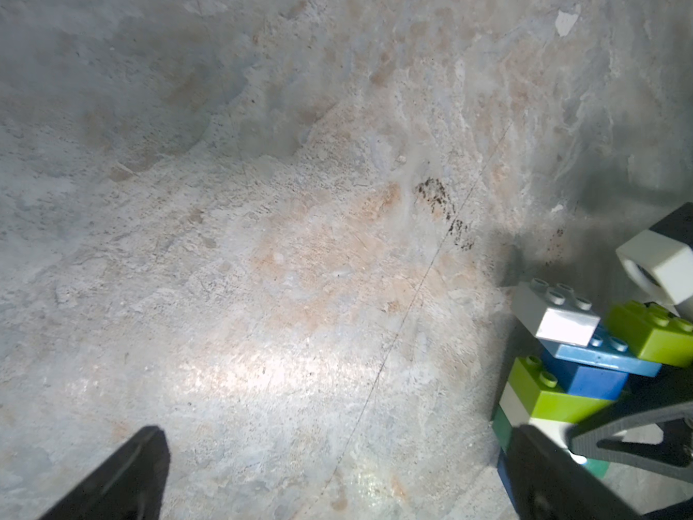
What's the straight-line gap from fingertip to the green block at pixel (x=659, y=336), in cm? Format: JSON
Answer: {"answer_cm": 21.2}
